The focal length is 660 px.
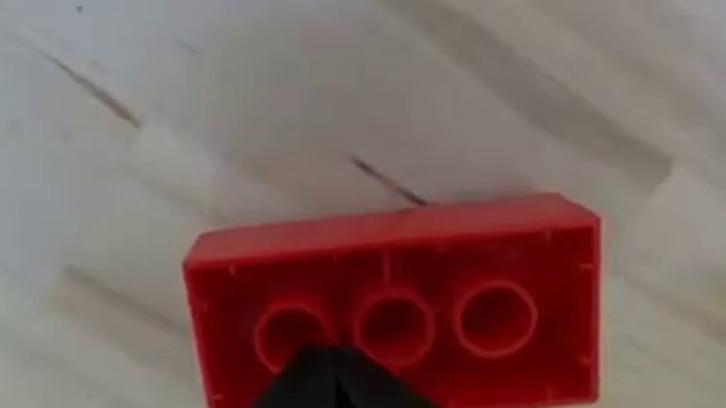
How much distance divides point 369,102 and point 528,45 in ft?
0.078

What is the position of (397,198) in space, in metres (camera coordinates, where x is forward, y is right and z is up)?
(0.105, 0.005, 0.001)

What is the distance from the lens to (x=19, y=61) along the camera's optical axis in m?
0.094

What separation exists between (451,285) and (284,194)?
29 mm

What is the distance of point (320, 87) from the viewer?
9.9 cm

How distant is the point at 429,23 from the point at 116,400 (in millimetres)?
81

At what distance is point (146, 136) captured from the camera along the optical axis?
0.323 feet

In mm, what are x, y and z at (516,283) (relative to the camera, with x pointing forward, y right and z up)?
(98, 22, -12)

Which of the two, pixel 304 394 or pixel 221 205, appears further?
pixel 221 205

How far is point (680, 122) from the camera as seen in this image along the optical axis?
106mm

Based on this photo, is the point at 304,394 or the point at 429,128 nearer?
the point at 304,394

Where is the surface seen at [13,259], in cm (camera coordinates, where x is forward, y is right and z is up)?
(10.1, -5.8, -0.9)

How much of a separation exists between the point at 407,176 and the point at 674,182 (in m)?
0.041

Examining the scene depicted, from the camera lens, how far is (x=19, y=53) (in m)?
0.093

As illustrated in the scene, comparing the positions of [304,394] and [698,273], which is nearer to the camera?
[304,394]

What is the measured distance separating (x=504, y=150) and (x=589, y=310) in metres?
0.027

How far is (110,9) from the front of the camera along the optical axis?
0.093m

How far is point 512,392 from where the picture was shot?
103mm

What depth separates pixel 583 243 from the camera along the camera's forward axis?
9.8 cm

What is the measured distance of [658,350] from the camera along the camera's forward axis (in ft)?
0.380

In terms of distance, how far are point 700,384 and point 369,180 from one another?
0.222ft
